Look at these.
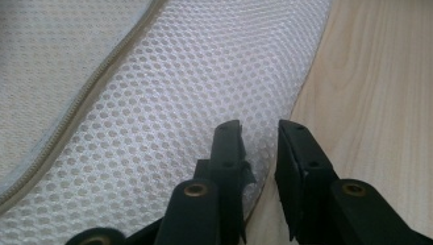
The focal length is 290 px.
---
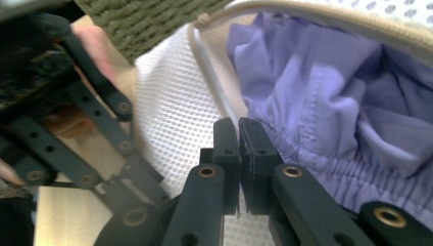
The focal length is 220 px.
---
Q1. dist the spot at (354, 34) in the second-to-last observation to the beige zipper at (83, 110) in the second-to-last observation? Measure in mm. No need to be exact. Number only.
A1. 151

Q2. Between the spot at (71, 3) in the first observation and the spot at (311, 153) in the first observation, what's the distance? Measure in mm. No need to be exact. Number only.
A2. 132

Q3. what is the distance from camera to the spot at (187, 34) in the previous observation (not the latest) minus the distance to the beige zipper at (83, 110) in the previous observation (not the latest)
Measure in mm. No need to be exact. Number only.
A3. 24

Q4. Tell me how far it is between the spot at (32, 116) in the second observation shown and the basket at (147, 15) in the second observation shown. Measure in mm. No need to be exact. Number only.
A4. 154

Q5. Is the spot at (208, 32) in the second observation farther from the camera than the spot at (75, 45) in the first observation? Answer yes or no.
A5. Yes

